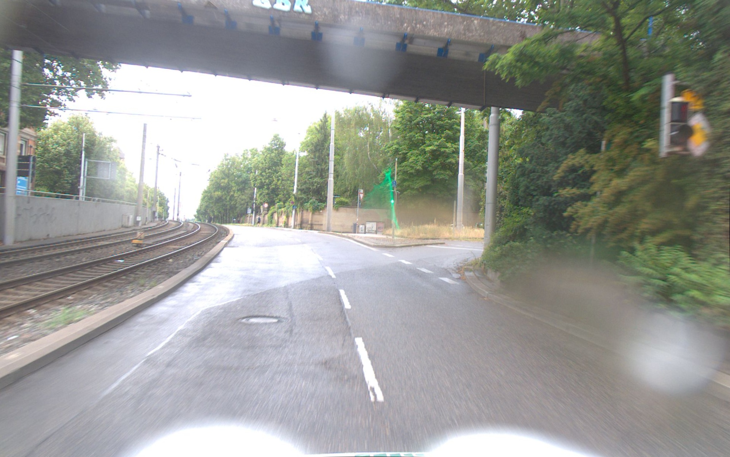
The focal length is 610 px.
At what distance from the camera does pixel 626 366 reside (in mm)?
6755

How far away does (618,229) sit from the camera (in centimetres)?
1006

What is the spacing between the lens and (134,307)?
969 centimetres

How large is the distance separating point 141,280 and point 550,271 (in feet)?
32.1

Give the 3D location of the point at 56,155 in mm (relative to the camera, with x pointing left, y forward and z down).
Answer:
(40847, 79859, -8624)

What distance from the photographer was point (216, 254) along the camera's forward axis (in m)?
21.2

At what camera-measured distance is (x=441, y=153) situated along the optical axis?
60.0 meters

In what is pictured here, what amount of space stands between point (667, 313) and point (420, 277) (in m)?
9.87

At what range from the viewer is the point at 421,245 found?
31.6 m

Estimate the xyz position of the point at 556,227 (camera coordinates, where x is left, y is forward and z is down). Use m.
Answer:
(-4.09, 13.55, 0.06)

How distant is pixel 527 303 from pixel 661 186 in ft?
11.9

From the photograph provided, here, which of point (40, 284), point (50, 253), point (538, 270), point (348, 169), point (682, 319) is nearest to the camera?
point (682, 319)

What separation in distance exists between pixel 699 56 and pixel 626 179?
5.77 feet

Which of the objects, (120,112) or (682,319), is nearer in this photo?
(682,319)

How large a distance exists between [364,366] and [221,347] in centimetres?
197

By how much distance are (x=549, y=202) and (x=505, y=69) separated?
10.8 ft

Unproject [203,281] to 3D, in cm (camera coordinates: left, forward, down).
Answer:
(399, 1468, 129)

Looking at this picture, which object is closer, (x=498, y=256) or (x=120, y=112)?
(x=498, y=256)

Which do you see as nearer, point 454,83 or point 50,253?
point 454,83

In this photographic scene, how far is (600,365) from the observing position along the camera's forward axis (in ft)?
22.4

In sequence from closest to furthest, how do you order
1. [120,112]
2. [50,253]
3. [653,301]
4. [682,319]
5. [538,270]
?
[682,319] < [653,301] < [538,270] < [50,253] < [120,112]

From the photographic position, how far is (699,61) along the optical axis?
26.4 ft

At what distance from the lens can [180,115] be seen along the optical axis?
78.0ft
